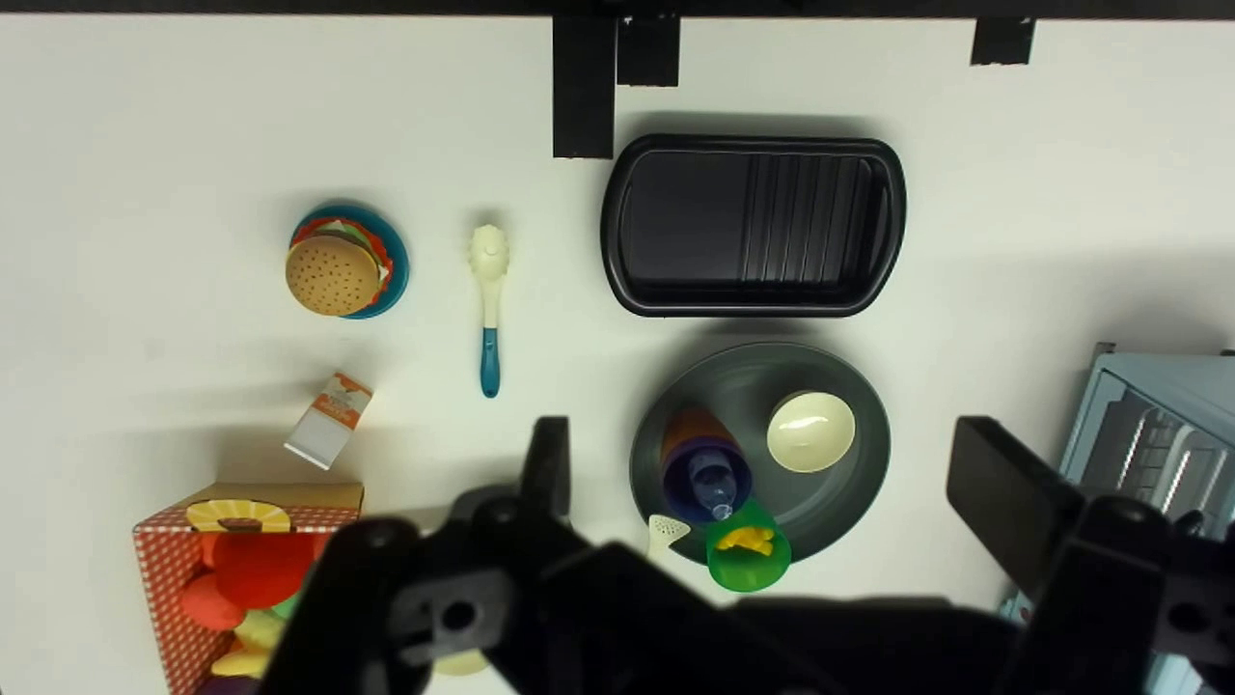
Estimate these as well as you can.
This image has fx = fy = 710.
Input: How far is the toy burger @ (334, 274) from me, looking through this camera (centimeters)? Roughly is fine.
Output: 54 cm
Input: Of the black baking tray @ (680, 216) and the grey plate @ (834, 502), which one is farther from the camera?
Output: the grey plate
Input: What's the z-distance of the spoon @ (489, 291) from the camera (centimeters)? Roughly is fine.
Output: 62 cm
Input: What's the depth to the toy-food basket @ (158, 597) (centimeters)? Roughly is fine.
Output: 62 cm
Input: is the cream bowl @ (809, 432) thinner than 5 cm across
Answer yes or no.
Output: no
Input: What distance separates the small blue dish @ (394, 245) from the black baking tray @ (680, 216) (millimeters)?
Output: 243 mm
